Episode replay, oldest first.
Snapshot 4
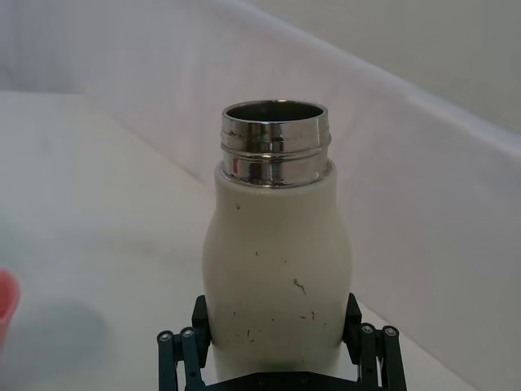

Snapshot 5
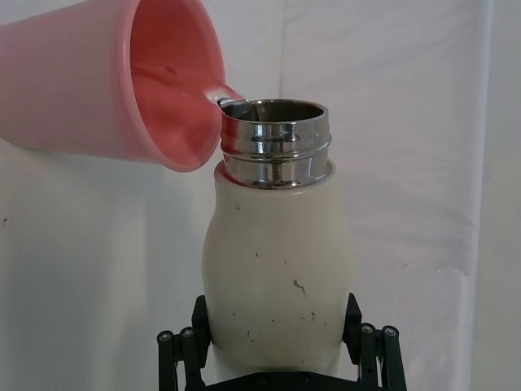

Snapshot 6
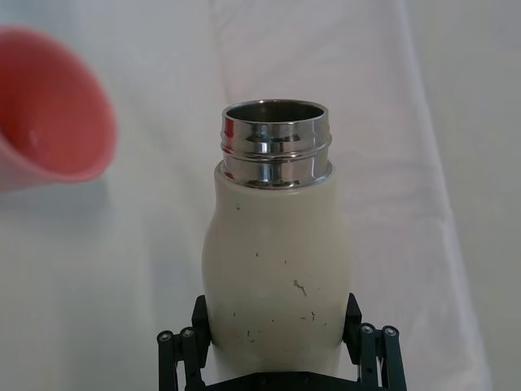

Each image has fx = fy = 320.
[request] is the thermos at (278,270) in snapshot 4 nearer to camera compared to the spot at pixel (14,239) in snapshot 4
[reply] yes
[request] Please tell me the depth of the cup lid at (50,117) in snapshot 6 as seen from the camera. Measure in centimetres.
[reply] Maybe 17.4cm.
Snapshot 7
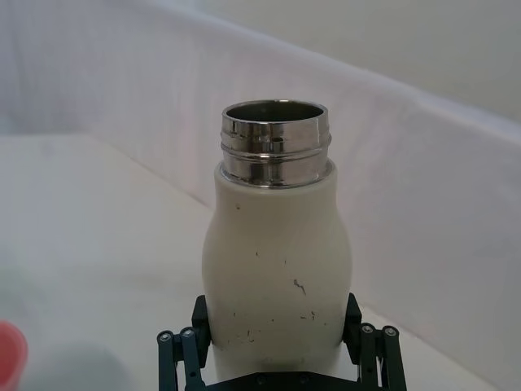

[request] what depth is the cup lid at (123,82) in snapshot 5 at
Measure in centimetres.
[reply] Roughly 9.1cm.
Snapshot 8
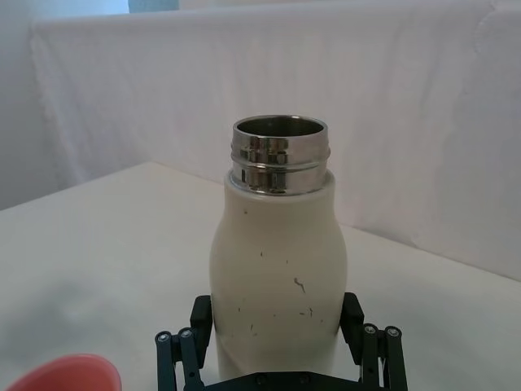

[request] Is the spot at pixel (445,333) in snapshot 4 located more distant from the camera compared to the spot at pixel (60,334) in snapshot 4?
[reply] yes
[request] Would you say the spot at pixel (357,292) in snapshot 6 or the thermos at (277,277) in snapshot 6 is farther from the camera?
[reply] I'd go with the spot at pixel (357,292) in snapshot 6.
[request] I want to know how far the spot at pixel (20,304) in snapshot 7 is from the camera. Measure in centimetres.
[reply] 30.5cm from the camera.
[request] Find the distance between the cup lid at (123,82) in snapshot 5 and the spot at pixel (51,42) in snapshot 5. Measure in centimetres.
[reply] I'd say 3.3cm.
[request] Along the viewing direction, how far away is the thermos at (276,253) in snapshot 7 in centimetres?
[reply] Around 11.8cm.
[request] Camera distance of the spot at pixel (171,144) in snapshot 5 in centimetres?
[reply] Close to 14.2cm.
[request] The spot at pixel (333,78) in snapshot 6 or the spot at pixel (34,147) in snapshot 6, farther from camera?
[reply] Farther: the spot at pixel (333,78) in snapshot 6
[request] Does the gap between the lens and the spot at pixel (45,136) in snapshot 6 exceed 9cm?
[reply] yes
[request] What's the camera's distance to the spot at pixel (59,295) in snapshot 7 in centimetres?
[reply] It's roughly 32.8cm from the lens.
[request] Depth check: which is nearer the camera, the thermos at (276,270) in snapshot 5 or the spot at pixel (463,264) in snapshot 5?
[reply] The thermos at (276,270) in snapshot 5 is nearer.
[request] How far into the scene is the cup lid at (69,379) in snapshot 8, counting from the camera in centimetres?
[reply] The cup lid at (69,379) in snapshot 8 sits about 19.8cm away.
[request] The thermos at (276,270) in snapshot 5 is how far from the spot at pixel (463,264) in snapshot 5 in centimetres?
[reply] Straight line: 40.5cm.
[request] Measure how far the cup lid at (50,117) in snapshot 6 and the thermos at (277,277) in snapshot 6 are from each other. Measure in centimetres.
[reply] roughly 15.3cm
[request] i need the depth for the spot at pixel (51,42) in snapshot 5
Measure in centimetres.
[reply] It's about 10.0cm away.
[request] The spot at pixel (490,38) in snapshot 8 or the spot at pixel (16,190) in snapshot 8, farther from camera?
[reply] The spot at pixel (16,190) in snapshot 8, it's more distant.
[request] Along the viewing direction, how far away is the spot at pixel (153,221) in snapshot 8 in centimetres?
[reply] That's 51.0cm.
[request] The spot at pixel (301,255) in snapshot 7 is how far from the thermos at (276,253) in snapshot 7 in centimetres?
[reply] That's roughly 0.9cm.
